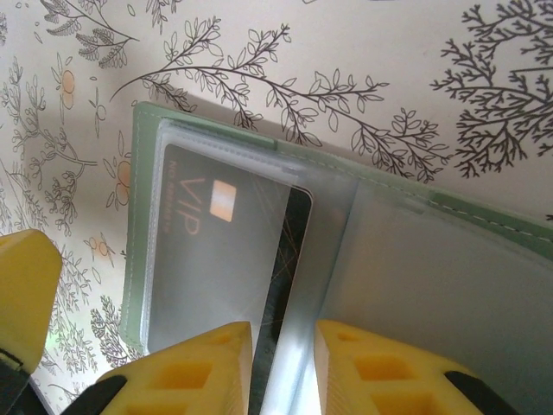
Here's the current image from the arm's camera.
what is distance of the spot at pixel (274, 132) to the camera
1) 6.0 cm
2) 17.0 cm
3) 3.5 cm
4) 10.1 cm
4
depth of the spot at pixel (518, 225)
1) 3.3 cm
2) 6.9 cm
2
Depth check: is the spot at pixel (303, 313) in front of the spot at pixel (238, 374) from the camera's point of view?
1) Yes
2) No
2
